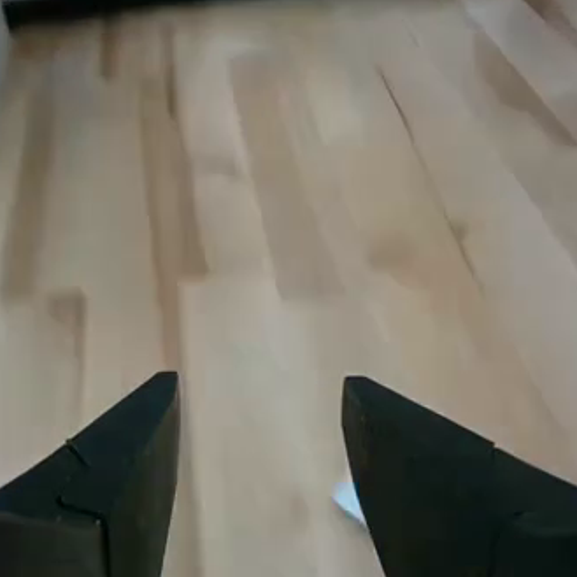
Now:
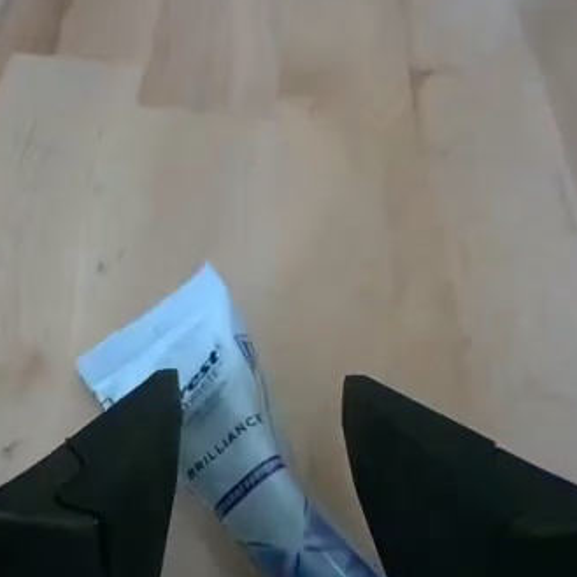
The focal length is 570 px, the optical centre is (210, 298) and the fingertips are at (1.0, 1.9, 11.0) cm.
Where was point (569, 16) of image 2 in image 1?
[544, 157]
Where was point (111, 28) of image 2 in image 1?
[237, 246]
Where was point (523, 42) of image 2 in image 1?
[518, 185]
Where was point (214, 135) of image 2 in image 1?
[341, 313]
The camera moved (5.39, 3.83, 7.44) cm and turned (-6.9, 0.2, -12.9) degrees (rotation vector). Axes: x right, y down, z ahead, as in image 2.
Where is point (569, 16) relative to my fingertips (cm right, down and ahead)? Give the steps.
In image 1: (544, 157)
Lens distortion: small
With the camera's turn undone = (544, 157) rotated by (6.9, -0.2, 12.9) degrees = (583, 164)
Disparity in y = 164 - 16 = 148 px
Pixels from centre = 164 - 298 = -134 px
Depth = (focal length * move down - pixels from centre * move ahead) / disparity = (570 * 3.83 - (-134) * 7.44) / 148 = (2183.1 - (-996.96)) / 148 = 3180.06 / 148 = 21.5 cm
Right of the camera ~ 13.7 cm
Down from the camera ~ -10.8 cm
From the fingertips = (right, down, depth) - fingertips = (13.7, -10.8, 21.5) - (1.0, 1.9, 11.0) = (12.7, -12.7, 10.5) cm
Between the fingers? no
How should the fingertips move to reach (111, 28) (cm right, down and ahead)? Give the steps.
In image 1: (237, 246)
Lens distortion: small
With the camera's turn undone = (237, 246) rotated by (6.9, -0.2, 12.9) degrees = (254, 184)
Disparity in y = 184 - 28 = 156 px
Pixels from centre = 184 - 298 = -114 px
Depth = (focal length * move down - pixels from centre * move ahead) / disparity = (570 * 3.83 - (-114) * 7.44) / 156 = (2183.1 - (-848.16)) / 156 = 3031.26 / 156 = 19.4 cm
Right of the camera = (x - centre x) * depth / focal length = (111 - 210) * 19.4 / 570 = -3.4 cm
Down from the camera = (y - centre y) * depth / focal length = (28 - 298) * 19.4 / 570 = -9.2 cm
From the fingertips = (right, down, depth) - fingertips = (-3.4, -9.2, 19.4) - (1.0, 1.9, 11.0) = (-4.4, -11.1, 8.4) cm
Between the fingers? no
